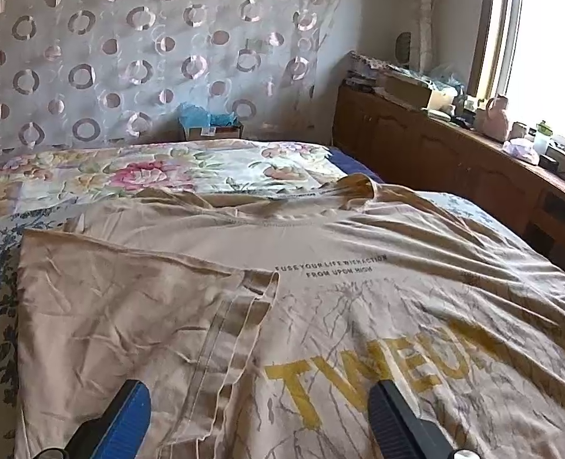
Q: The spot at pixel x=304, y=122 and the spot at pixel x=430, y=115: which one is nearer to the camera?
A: the spot at pixel x=430, y=115
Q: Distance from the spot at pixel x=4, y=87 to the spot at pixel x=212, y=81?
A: 4.0 feet
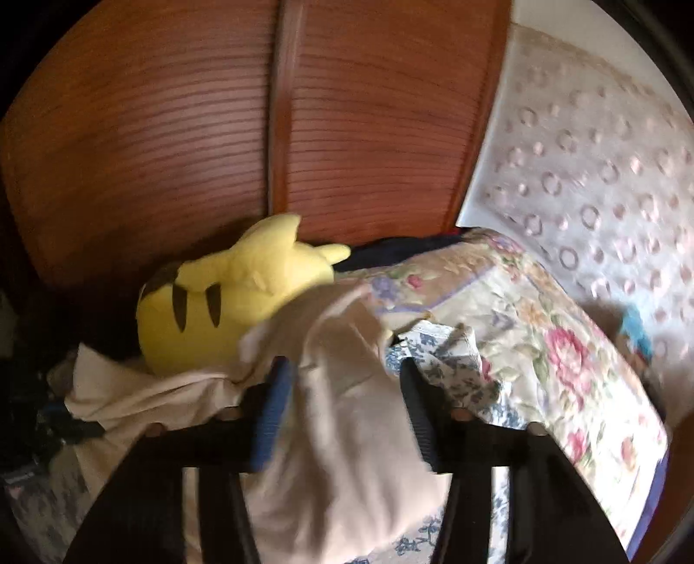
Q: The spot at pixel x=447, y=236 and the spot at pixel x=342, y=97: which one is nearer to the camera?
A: the spot at pixel x=342, y=97
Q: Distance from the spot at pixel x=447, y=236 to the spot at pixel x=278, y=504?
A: 3.8 feet
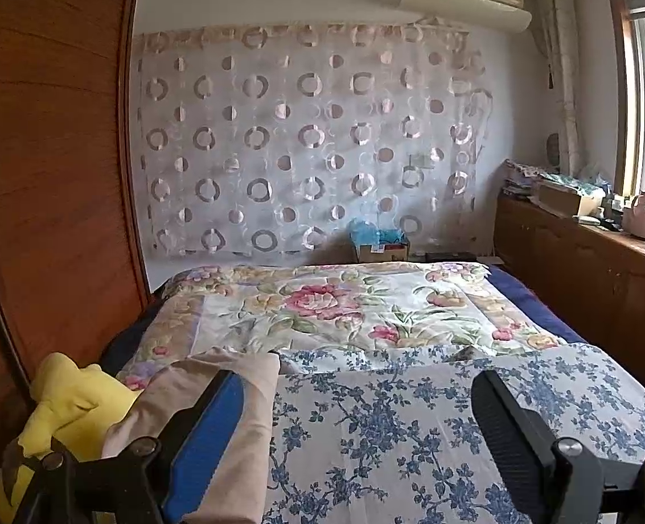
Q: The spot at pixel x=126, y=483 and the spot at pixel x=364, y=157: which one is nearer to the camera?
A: the spot at pixel x=126, y=483
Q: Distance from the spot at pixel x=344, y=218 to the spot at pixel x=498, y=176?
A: 3.6 feet
